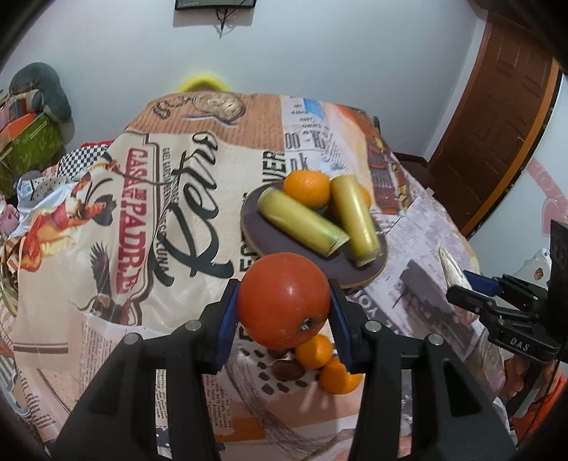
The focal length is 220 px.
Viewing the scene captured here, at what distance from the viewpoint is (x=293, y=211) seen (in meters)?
0.246

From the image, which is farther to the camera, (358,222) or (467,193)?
(467,193)

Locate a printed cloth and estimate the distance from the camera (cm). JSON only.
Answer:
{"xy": [160, 213], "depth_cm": 25.1}

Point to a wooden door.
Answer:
[497, 142]

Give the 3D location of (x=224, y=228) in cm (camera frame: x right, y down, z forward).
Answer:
(-7.3, 0.0, 25.7)

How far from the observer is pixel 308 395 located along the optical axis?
14.9 cm

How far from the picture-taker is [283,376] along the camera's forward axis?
153 mm

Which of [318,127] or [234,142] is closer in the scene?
[234,142]

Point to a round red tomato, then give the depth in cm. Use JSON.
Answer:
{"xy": [280, 301], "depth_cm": 9.0}

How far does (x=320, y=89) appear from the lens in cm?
116.1

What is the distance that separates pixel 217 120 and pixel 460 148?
210.0cm

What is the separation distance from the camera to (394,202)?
0.368 metres

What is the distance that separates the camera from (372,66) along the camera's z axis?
1.065 m

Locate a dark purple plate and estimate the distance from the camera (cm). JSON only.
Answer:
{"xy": [259, 227], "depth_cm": 25.1}

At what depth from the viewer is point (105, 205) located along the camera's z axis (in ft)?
0.684

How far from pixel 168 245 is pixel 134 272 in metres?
0.052

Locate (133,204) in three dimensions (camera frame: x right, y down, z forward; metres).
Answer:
(-0.195, -0.031, 0.231)

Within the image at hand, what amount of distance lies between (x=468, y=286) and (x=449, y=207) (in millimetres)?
1915

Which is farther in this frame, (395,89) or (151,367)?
(395,89)

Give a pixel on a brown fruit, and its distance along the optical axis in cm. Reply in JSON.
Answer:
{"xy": [288, 371], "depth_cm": 15.5}

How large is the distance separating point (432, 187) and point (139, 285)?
214.7cm

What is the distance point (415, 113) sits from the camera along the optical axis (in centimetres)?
143.5
